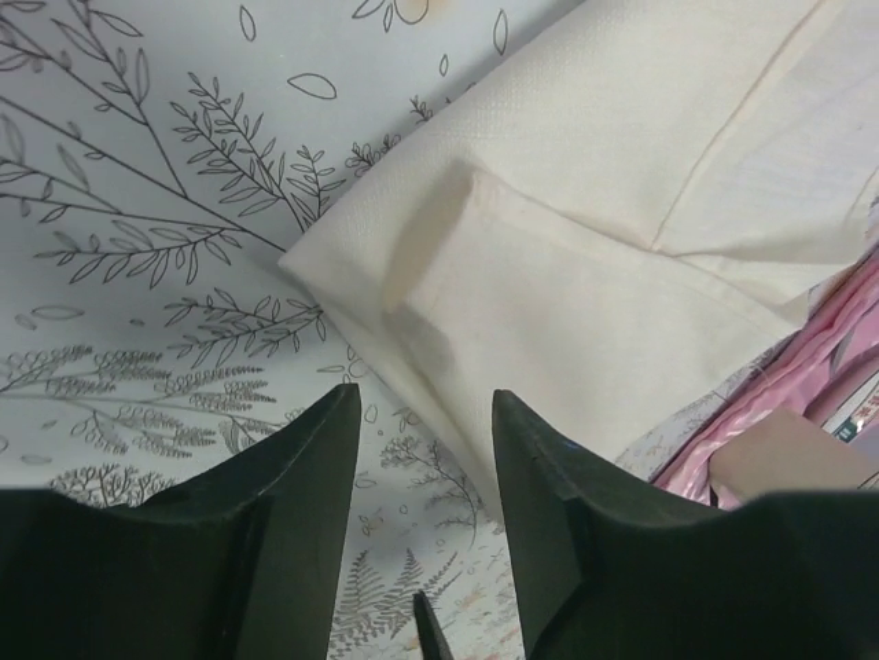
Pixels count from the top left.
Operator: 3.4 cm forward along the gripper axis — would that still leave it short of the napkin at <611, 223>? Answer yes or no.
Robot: Yes.
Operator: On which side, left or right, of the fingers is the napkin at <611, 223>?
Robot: Right.
